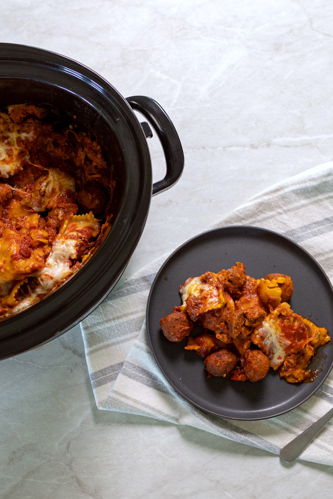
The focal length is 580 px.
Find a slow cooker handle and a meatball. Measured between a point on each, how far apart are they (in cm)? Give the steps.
Slow cooker handle: at (164, 138), depth ≈ 59.7 cm
Meatball: at (255, 365), depth ≈ 63.2 cm
Gap in the image plane ≈ 26.2 cm
Depth gap = 63.2 − 59.7 = 3.5 cm
Total distance = √(gap in the image plane² + depth gap²) = √(26.2² + 3.5²) = 26.4 cm
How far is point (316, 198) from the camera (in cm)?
72.8
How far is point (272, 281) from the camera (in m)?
0.66
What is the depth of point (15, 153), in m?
0.60
